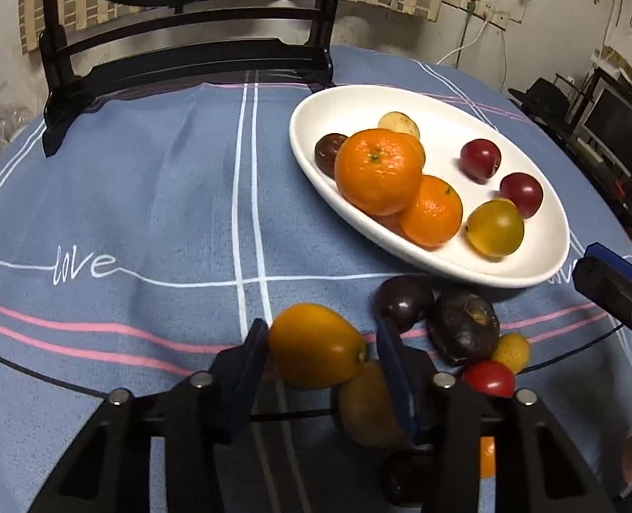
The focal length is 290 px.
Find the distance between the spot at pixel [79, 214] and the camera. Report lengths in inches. Around 6.2 inches.
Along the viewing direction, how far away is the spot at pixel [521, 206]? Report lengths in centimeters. The spot at pixel [521, 206] sits about 19.0 centimeters away.
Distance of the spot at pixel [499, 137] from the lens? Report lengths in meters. Looks like 0.256 meters.
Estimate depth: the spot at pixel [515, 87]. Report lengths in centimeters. Somewhere near 91.1 centimeters.
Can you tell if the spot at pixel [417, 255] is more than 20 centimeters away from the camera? Nope.
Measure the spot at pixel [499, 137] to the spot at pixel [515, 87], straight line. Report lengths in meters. That's roughly 1.148 meters.
